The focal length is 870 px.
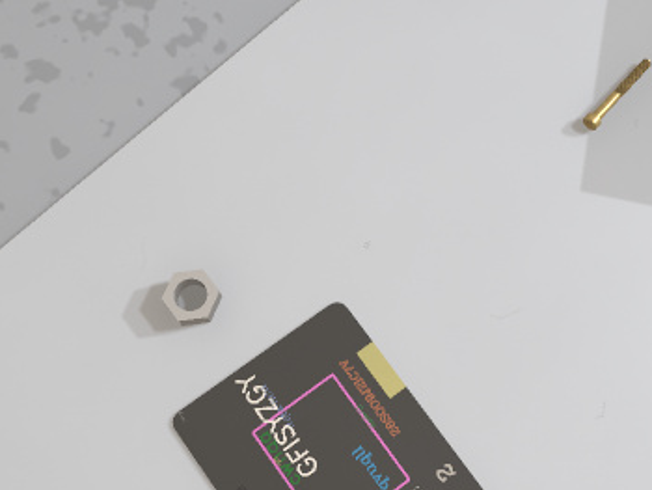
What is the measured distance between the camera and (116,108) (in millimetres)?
249

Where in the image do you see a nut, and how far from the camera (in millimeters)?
[185, 282], 227 millimeters

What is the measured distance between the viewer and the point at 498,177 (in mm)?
241

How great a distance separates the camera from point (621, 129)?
24.6cm

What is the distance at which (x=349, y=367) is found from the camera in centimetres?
22.5

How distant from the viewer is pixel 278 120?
9.66 inches

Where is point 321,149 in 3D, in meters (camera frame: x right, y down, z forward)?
(-0.001, -0.026, 0.243)

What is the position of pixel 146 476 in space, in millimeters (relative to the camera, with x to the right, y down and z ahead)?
(-45, 58, 218)

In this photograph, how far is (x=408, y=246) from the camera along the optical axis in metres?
0.235

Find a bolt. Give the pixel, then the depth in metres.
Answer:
(615, 95), 0.244 metres

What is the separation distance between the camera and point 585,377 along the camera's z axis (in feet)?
0.739

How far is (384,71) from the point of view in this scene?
250mm
